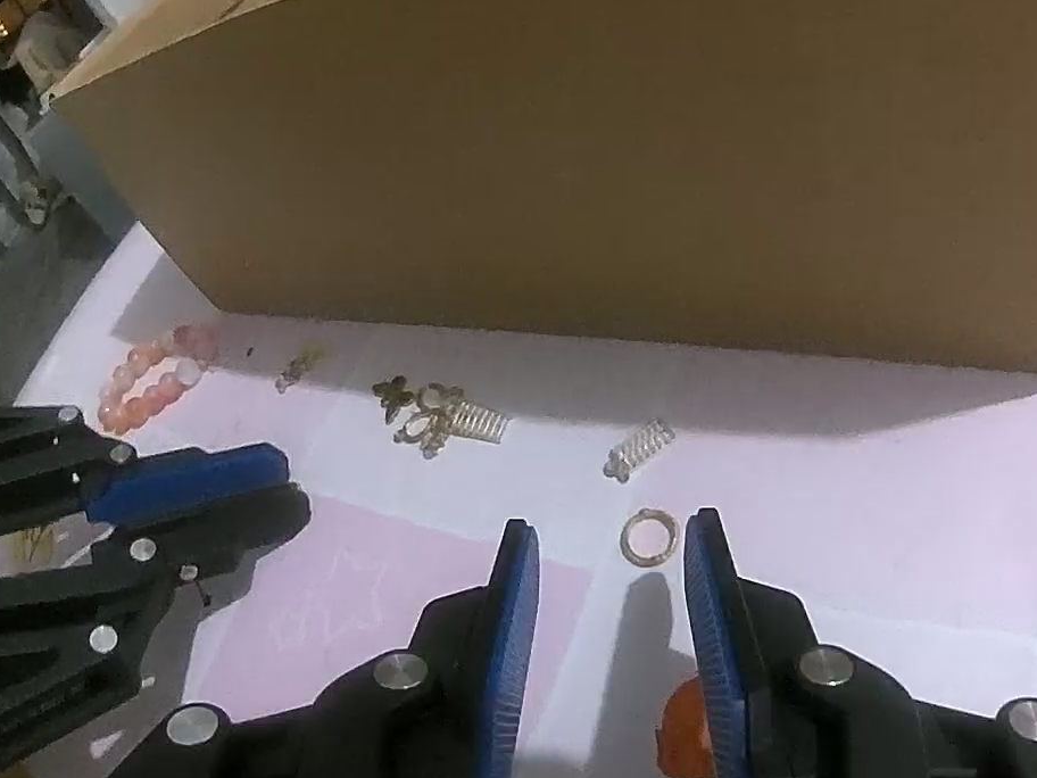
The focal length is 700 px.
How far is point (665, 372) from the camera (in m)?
0.178
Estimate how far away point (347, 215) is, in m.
0.170
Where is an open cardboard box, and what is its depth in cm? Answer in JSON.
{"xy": [671, 130], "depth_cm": 12.0}
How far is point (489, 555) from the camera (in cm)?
16.0
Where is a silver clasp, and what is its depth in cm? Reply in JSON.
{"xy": [639, 450], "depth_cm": 16.7}
